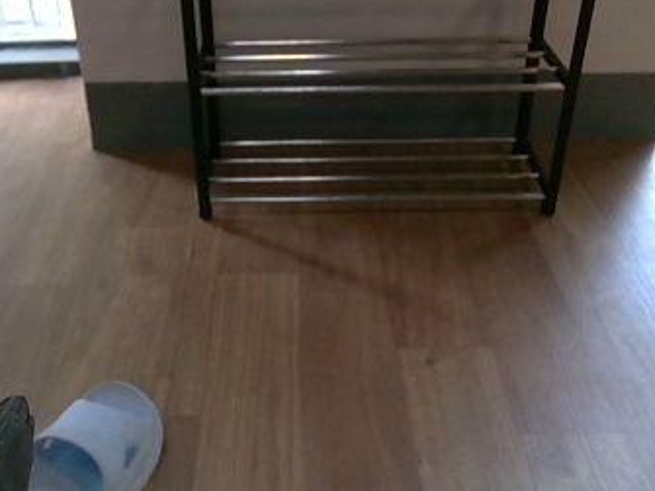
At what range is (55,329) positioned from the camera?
34.55 inches

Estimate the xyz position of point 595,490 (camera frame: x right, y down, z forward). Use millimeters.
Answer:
(239, 219, 703)

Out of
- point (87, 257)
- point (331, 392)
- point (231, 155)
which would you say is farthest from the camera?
point (231, 155)

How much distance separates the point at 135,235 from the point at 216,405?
0.358 m

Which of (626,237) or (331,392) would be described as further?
(626,237)

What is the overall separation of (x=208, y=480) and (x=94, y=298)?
0.320 metres

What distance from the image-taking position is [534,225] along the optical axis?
107.8 cm

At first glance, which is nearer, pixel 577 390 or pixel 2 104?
pixel 577 390

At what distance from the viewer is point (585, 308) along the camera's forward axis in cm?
91.9

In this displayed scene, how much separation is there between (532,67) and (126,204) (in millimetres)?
652

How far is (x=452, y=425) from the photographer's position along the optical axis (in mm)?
765

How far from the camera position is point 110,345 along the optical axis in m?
0.855

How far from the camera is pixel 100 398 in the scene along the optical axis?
72.2 cm

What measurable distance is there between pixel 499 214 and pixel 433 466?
0.478 meters

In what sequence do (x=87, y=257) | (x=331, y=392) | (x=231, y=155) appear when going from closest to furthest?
(x=331, y=392) → (x=87, y=257) → (x=231, y=155)

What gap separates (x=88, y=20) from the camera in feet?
3.790

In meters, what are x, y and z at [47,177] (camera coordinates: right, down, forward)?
(-0.441, -0.108, 1.209)

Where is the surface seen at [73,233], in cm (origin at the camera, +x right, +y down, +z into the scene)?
(-35.1, -1.6, 106.2)

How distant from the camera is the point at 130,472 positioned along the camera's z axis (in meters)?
0.674

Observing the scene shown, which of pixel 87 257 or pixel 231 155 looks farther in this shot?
pixel 231 155

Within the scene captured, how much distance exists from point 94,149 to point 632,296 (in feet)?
2.802

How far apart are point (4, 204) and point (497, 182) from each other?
2.414 feet

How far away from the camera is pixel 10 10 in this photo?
1.546 metres
